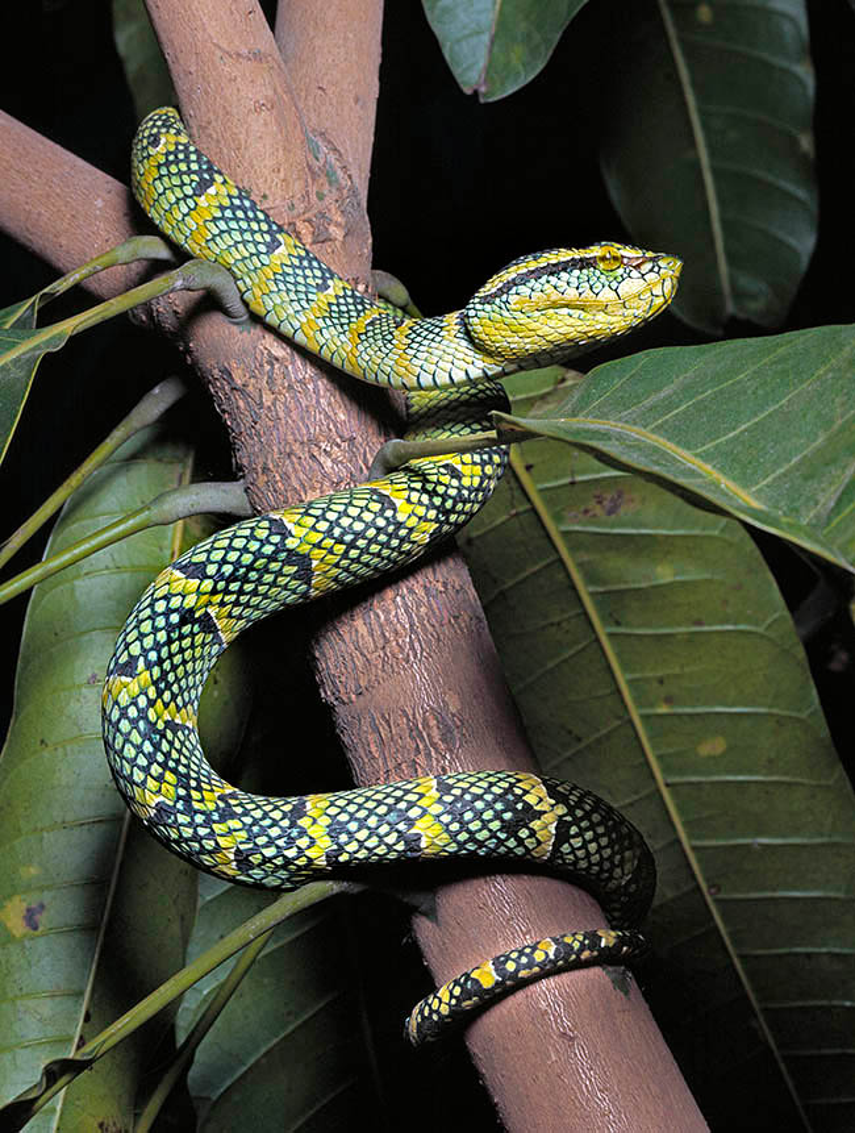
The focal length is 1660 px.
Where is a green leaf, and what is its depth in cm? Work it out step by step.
Pixel: (278, 1023)
Edge pixels: (265, 894), (288, 1128)
Size in the image = sqrt((288 - 265)^2 + (1128 - 894)^2) = 235 px
Actual size: about 4.8 cm
Depth = focal length * actual size / size in the image = 1660 * 4.8 / 235 = 33.9 cm
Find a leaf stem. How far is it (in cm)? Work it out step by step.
Pixel: (200, 1032)
Edge pixels: (134, 1132), (271, 929)
Size in the image = sqrt((271 - 134)^2 + (1132 - 929)^2) = 245 px
Actual size: about 4.1 cm
Depth = focal length * actual size / size in the image = 1660 * 4.1 / 245 = 27.8 cm
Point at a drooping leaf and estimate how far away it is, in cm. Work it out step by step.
Pixel: (691, 758)
Edge pixels: (522, 405), (843, 1127)
Size in the image = sqrt((843 - 522)^2 + (1127 - 405)^2) = 790 px
Actual size: about 16.3 cm
Depth = focal length * actual size / size in the image = 1660 * 16.3 / 790 = 34.3 cm
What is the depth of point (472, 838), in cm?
27.2
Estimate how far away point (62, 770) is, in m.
0.319
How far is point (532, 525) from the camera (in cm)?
35.3
